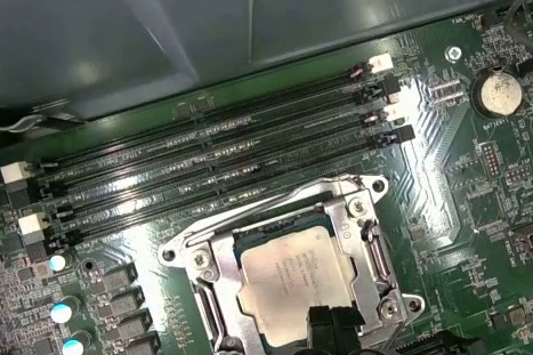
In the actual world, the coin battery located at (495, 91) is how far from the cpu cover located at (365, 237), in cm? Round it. roughly 9 centimetres
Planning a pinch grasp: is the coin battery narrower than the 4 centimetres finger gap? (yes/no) yes
